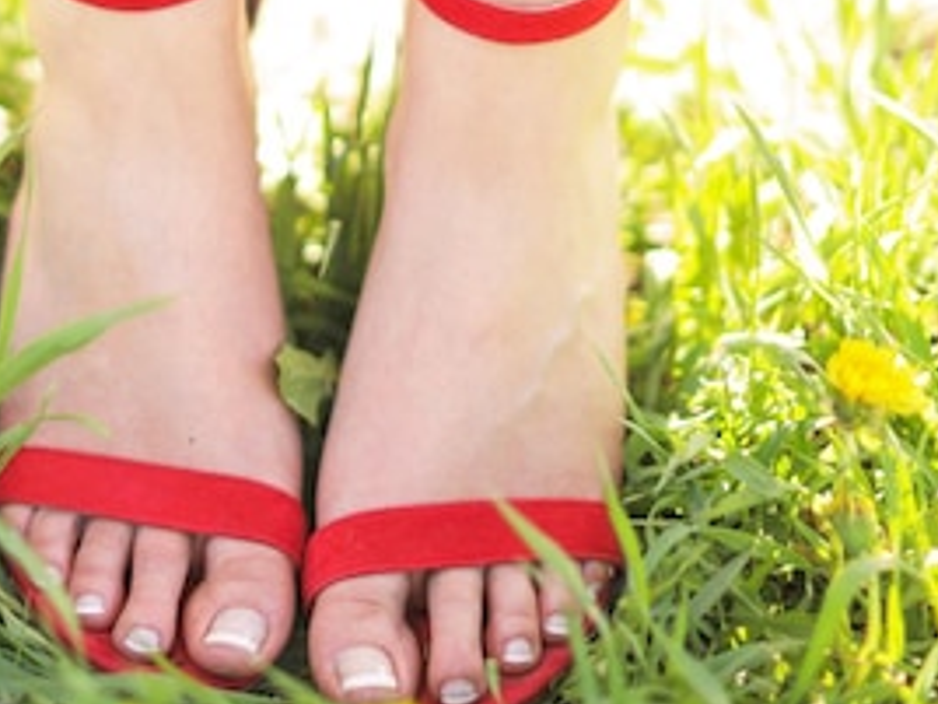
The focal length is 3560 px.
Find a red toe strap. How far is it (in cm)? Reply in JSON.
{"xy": [152, 495], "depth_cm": 105.1}
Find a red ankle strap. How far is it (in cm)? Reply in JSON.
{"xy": [533, 12], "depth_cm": 103.6}
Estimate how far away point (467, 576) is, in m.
1.034
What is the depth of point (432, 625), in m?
1.022
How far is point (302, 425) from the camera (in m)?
1.100
